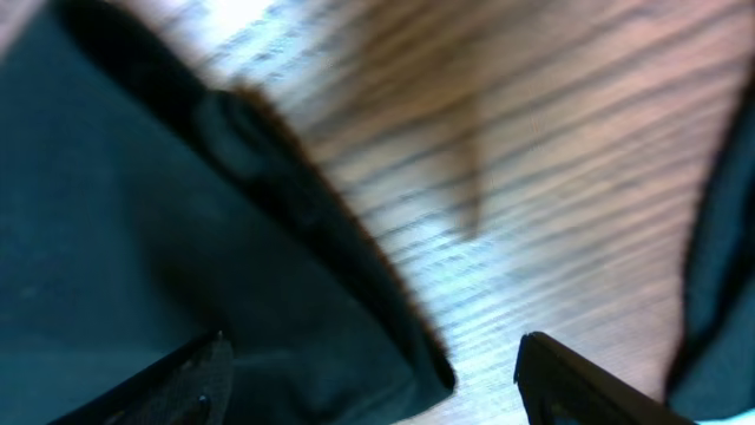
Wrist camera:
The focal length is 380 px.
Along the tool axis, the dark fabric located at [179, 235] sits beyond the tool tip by 2.3 centimetres.
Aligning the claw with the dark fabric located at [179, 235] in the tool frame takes 5.5 centimetres to the left and 2.0 centimetres up.
